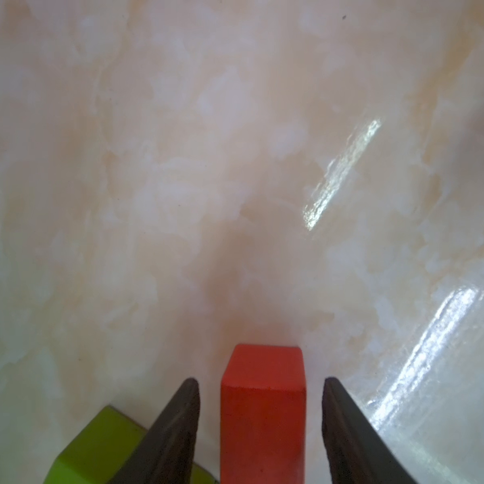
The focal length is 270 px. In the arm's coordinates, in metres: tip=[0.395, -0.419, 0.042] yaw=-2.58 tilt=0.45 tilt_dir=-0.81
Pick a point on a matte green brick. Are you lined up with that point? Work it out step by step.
Matte green brick: pixel (93, 449)
Going straight down, the gripper lands at: (263, 390)
Gap right in the image ~ -0.068 m
Gap up in the image ~ -0.028 m
Image right, in the arm's axes = (cos(yaw), sin(yaw)) = (cos(-2.58), sin(-2.58)) = (-0.846, -0.533)
Image up, in the arm's axes = (-sin(yaw), cos(yaw)) = (0.533, -0.846)
Move = gap right * image right + gap up * image up = -0.068 * (-0.846, -0.533) + (-0.028) * (0.533, -0.846) = (0.043, 0.060) m
New position = tip + move = (0.395, -0.419) + (0.043, 0.060) = (0.438, -0.359) m
Distance to move = sqrt(0.043**2 + 0.060**2) = 0.074 m
Lined up (within 0.02 m)? 0.074 >= 0.02, so no
